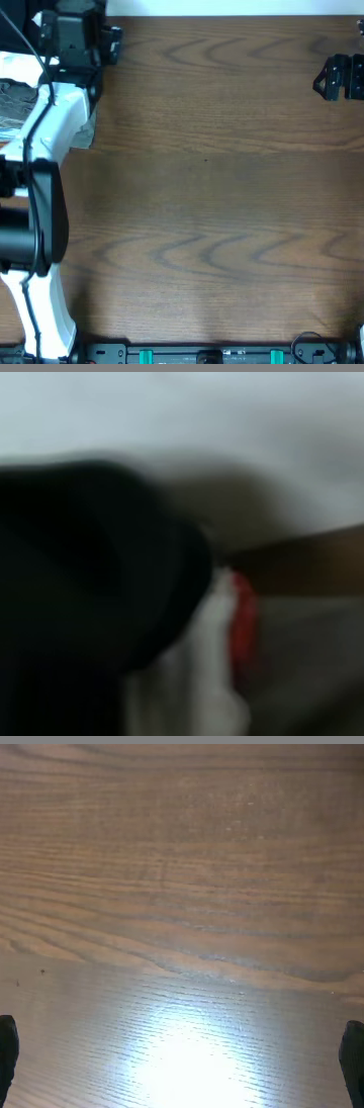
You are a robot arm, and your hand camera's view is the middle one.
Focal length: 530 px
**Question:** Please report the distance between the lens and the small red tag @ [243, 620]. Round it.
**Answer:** The depth is 20 centimeters.

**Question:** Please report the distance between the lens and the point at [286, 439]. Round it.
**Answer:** The depth is 25 centimeters.

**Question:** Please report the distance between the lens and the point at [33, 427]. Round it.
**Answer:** The depth is 25 centimeters.

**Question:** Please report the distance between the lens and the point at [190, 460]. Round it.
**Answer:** The depth is 27 centimeters.

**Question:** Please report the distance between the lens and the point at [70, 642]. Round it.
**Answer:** The depth is 16 centimeters.

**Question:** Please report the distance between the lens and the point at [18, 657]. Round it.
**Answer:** The depth is 16 centimeters.

